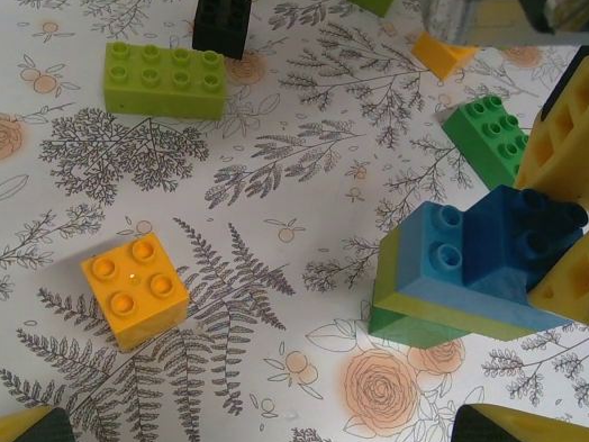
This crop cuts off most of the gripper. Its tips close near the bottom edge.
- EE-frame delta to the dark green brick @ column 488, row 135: 0.140 m to the right, then 0.028 m up, then 0.202 m forward.
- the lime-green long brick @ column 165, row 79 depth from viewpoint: 0.233 m.
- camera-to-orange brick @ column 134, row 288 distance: 0.168 m.
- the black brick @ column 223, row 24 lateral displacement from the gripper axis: 0.021 m to the left.
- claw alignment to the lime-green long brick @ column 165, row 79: 0.049 m to the left, then 0.060 m up.
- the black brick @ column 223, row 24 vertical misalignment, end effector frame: 0.088 m up.
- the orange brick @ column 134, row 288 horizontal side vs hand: Left.
